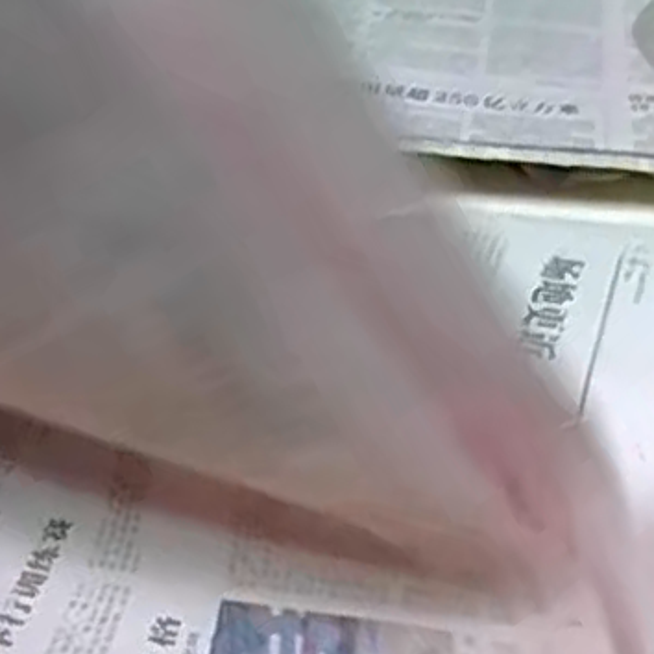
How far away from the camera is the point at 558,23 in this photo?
546mm

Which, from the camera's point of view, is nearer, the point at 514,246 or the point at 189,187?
the point at 189,187

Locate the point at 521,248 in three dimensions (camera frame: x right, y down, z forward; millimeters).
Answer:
(73, -29, 409)

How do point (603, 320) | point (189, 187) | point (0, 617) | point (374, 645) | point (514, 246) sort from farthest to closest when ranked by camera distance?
1. point (514, 246)
2. point (603, 320)
3. point (0, 617)
4. point (374, 645)
5. point (189, 187)

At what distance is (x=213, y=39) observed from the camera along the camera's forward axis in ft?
0.625

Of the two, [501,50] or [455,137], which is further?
[501,50]

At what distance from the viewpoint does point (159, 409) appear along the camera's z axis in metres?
0.232

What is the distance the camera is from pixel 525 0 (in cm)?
55.6

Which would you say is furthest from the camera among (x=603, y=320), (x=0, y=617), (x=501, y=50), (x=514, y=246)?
(x=501, y=50)

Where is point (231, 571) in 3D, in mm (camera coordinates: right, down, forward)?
(-27, 69, 308)

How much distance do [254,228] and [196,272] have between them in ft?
0.049

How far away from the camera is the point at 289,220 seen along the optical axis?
20.4 centimetres

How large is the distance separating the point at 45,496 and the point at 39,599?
3.7 centimetres

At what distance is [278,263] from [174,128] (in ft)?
0.103

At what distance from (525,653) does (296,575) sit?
73mm

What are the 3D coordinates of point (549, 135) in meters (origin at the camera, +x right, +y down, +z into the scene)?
(0.095, -0.081, 0.468)

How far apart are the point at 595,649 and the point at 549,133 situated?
28.2cm

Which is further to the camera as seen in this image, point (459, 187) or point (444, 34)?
point (444, 34)

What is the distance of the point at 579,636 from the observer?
0.236 meters

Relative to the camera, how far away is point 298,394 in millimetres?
217

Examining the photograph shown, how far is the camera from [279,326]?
21.1 centimetres

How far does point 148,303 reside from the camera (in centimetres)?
21.5

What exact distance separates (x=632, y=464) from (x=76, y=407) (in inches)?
6.24
